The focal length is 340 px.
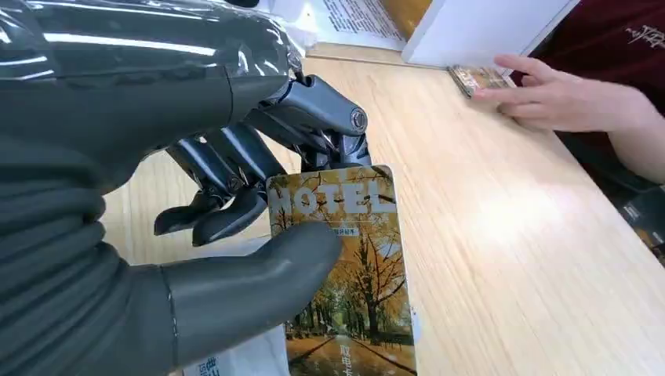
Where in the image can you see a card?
(349, 274)

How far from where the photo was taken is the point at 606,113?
0.377 metres

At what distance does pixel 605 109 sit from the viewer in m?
0.376

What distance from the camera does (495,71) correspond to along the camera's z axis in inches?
17.77
